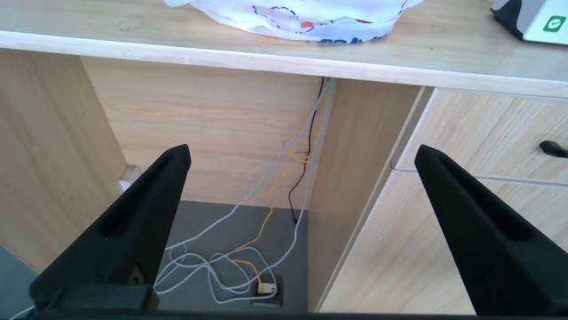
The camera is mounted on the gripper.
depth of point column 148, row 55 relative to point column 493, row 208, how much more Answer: Point column 148, row 55 is farther by 195 mm.
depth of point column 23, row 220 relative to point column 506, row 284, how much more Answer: Point column 23, row 220 is farther by 613 mm.
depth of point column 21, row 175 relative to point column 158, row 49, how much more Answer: Point column 21, row 175 is farther by 389 mm.
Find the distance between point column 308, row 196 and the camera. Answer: The depth is 1181 mm.
